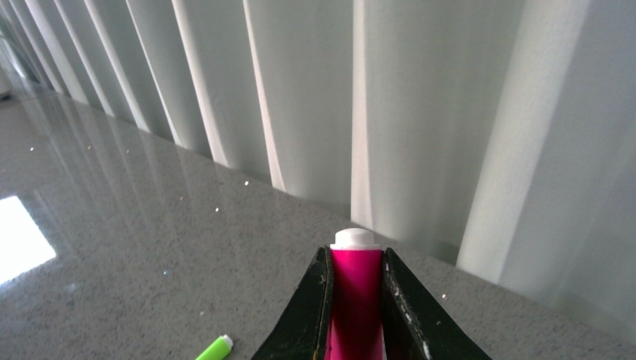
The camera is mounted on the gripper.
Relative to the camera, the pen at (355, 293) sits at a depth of 86 mm.
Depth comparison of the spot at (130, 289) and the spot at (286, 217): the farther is the spot at (286, 217).
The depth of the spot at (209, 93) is 549 mm.
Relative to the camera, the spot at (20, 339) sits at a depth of 343 mm.
